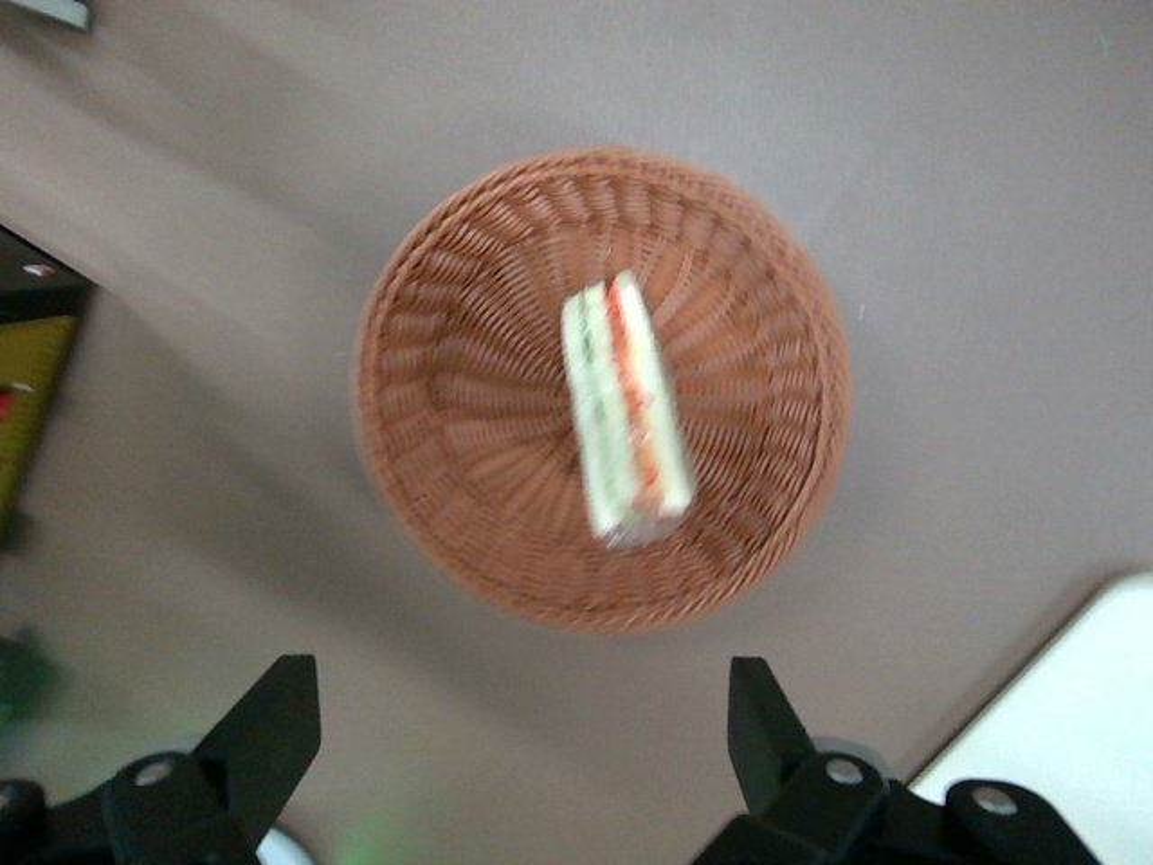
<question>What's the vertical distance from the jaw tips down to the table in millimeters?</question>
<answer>315</answer>
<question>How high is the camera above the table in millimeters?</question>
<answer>454</answer>
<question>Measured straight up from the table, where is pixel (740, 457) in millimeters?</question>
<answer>16</answer>
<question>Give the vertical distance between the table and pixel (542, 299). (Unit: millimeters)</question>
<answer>16</answer>
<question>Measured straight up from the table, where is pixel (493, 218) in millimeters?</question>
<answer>40</answer>
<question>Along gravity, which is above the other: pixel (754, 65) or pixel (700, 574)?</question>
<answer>pixel (700, 574)</answer>
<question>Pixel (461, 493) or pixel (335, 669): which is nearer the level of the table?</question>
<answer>pixel (335, 669)</answer>
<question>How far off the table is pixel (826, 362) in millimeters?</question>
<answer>61</answer>
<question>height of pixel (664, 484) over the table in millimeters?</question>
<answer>123</answer>
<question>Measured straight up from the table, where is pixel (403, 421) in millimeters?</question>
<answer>33</answer>
